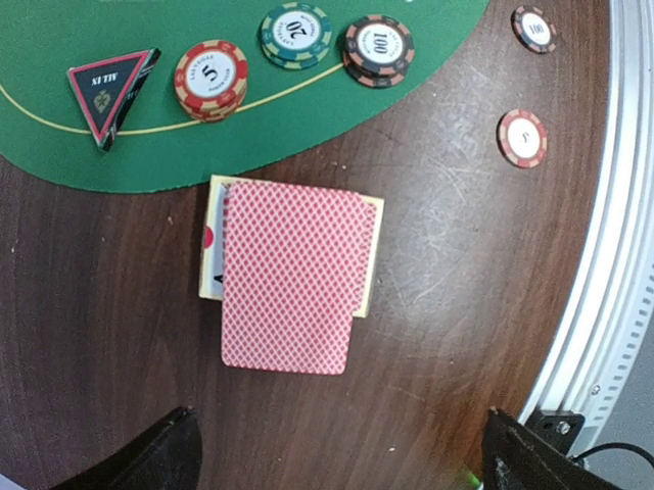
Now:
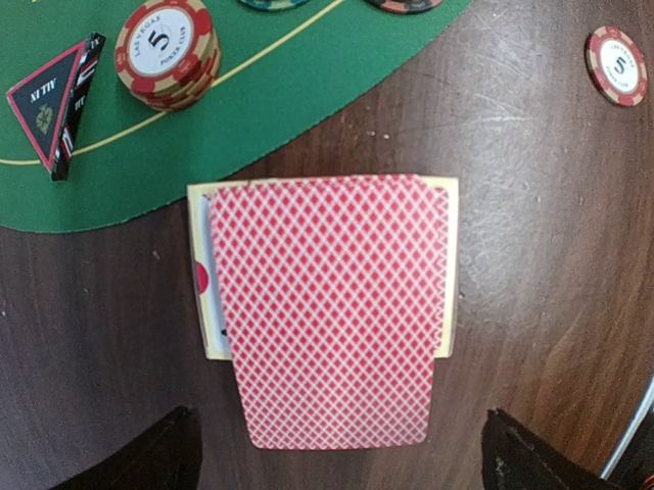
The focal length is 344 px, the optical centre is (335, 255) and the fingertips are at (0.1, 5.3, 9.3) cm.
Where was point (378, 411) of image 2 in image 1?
[309, 347]
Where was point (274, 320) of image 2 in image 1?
[252, 272]
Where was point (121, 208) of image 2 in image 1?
[150, 182]
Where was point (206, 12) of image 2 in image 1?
[245, 63]
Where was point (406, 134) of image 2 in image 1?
[357, 167]
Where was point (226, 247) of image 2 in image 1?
[235, 218]
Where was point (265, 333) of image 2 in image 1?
[245, 280]
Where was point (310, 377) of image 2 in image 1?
[268, 315]
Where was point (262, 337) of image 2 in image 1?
[242, 283]
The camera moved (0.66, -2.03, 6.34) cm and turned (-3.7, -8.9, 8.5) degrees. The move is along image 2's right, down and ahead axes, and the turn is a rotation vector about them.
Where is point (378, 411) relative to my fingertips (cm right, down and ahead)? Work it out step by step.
Match in image 1: (309, 347)
Lens distortion: too large to triangulate
Depth ≈ 10.6 cm
Right of the camera ≈ 1.4 cm
Down from the camera ≈ 5.2 cm
Offset = (right, down, depth) - fingertips = (1.4, 5.2, 10.6) - (0.1, 5.3, 9.3) = (1.3, -0.1, 1.3) cm
Is that point where the fingertips would close? maybe
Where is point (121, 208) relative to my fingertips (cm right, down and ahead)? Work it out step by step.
Match in image 1: (150, 182)
Lens distortion: large, but it mostly cancels out here
Corrected for the turn = (150, 182) rotated by (3.7, 8.9, -8.5) degrees = (202, 187)
Shift in x = 202 - 121 = 81 px
Pixels from centre = 202 - 335 = -133 px
Depth = (focal length · move right - pixels from centre · move ahead) / shift = (344 · 0.66 - (-133) · 6.34) / 81 = (227.04 - (-843.22)) / 81 = 1070.26 / 81 = 13.2 cm
Right of the camera ≈ -9.6 cm
Down from the camera ≈ -2.1 cm
Offset = (right, down, depth) - fingertips = (-9.6, -2.1, 13.2) - (0.1, 5.3, 9.3) = (-9.7, -7.4, 3.9) cm
Is that point where the fingertips would close? no
